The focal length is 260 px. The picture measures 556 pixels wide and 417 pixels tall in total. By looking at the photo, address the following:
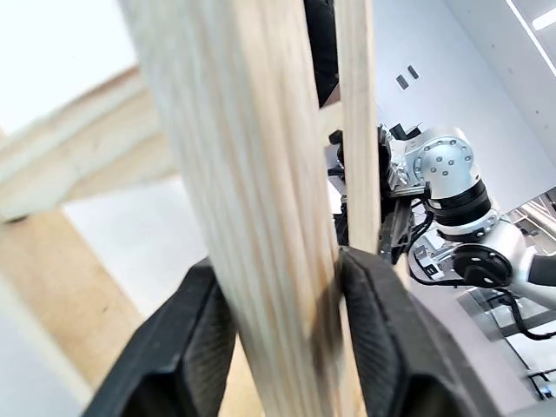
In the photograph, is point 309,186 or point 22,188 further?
point 22,188

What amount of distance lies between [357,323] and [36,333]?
15.9 centimetres

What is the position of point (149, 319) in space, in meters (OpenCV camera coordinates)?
(-0.032, 0.021, 0.062)

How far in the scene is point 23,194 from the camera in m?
0.120

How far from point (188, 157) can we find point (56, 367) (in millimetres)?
145

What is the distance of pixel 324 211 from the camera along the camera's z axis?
7.2 cm

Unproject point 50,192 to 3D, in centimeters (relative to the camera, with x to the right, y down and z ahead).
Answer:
(-10.8, -1.7, 12.0)

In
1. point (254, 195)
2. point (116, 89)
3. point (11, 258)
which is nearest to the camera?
point (254, 195)

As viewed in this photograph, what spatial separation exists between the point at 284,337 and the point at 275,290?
1.5 cm

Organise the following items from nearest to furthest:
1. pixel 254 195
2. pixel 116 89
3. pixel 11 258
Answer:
pixel 254 195 < pixel 116 89 < pixel 11 258

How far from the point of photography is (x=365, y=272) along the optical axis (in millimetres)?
72

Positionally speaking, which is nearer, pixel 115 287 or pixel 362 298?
pixel 362 298

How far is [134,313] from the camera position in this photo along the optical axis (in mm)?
170

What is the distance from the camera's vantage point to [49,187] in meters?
0.119

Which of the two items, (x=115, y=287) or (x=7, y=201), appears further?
(x=115, y=287)

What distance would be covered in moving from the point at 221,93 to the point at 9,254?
156mm

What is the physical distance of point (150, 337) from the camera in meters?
0.058

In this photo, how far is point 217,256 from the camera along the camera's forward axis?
6.6 centimetres

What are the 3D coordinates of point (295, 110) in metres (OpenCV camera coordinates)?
(0.002, -0.028, 0.062)

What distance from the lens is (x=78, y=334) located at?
0.139 metres

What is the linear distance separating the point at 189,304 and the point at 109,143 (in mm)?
82

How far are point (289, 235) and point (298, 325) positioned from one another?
2.5 centimetres

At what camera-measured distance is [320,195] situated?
70 millimetres
